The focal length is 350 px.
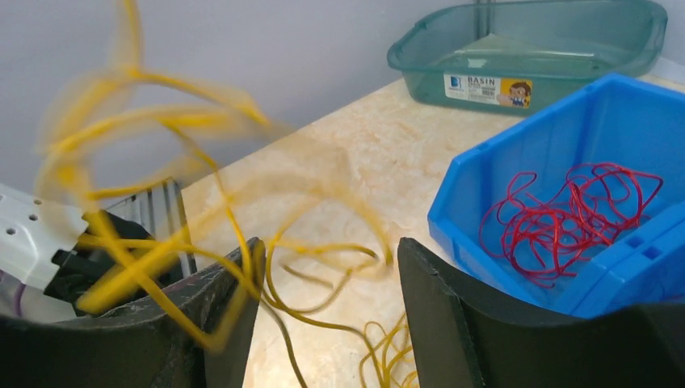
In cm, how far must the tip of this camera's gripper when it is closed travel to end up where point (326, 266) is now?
27.6

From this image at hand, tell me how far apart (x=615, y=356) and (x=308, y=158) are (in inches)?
21.96

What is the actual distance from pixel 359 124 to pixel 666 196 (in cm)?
42.1

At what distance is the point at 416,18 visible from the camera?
69.3 centimetres

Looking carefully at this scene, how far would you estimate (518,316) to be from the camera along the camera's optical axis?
0.222 feet

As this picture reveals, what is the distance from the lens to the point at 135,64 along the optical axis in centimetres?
52.8

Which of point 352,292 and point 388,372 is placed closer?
point 388,372

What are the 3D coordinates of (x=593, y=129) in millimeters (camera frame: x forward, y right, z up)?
(380, 276, 73)

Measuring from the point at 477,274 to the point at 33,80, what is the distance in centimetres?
62.8

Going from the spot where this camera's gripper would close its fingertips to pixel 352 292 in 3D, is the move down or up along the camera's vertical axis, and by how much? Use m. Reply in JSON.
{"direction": "down", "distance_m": 0.084}

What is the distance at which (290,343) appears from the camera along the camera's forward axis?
0.360m

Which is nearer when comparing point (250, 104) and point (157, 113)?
point (157, 113)

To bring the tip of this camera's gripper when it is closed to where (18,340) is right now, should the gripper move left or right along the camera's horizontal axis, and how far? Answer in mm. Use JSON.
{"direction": "left", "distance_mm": 31}

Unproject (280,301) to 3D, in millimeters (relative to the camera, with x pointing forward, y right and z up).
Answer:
(397, -71, -119)

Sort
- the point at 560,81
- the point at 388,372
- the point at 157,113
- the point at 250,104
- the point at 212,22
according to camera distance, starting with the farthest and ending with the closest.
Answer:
the point at 250,104 > the point at 157,113 > the point at 212,22 > the point at 560,81 > the point at 388,372

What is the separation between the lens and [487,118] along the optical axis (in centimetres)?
53.8

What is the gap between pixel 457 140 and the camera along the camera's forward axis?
0.520m

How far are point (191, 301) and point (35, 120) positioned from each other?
2.015 ft

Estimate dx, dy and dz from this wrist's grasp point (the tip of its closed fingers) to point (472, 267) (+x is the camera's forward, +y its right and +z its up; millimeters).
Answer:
(177, 126, -46)

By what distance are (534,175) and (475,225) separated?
0.277 ft

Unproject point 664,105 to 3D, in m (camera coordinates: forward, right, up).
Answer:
(0.319, 0.297, 0.084)

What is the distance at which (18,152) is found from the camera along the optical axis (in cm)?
52.0

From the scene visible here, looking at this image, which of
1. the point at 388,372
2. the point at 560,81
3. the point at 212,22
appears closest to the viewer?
the point at 388,372

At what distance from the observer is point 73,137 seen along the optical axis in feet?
1.777

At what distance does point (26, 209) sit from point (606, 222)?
535mm

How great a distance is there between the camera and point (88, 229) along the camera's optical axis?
0.331m

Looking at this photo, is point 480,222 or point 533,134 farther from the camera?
point 480,222
